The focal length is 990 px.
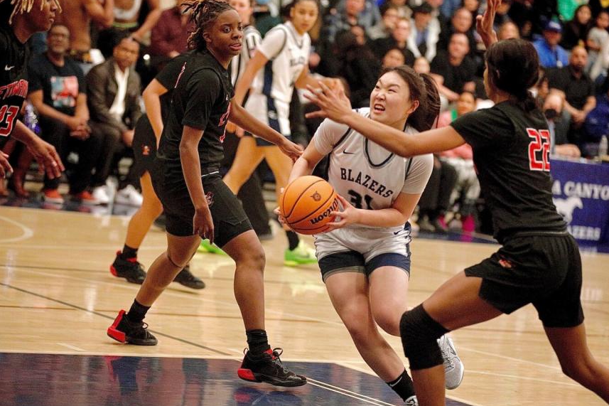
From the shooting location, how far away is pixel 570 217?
47.3 ft

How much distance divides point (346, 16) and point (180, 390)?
37.6 ft

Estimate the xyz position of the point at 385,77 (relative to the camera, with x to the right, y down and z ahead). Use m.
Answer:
(0.40, -0.62, 4.94)

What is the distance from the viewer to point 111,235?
1006 centimetres

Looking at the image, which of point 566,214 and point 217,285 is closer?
point 217,285

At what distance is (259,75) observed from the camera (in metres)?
9.56

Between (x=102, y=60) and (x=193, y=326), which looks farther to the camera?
(x=102, y=60)

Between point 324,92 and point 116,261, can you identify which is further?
point 116,261

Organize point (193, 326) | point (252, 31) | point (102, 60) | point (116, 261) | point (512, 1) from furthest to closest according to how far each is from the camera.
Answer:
1. point (512, 1)
2. point (102, 60)
3. point (252, 31)
4. point (116, 261)
5. point (193, 326)

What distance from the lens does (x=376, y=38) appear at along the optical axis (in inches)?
607

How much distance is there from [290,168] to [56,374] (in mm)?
4848

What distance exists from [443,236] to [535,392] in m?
7.48

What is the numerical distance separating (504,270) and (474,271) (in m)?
0.13

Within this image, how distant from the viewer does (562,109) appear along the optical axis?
15.9 metres

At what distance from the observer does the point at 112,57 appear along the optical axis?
42.0 feet

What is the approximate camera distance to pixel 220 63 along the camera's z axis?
527 cm

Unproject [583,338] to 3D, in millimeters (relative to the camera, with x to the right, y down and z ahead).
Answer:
(1190, 580, 4221)

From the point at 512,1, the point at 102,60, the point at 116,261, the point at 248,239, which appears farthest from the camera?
the point at 512,1

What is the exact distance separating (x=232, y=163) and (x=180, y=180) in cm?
487

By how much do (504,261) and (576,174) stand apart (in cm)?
1076

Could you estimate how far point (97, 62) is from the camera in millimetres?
13142

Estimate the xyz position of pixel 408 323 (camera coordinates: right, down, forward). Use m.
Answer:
(0.44, 0.50, 4.12)

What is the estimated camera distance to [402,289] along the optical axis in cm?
473
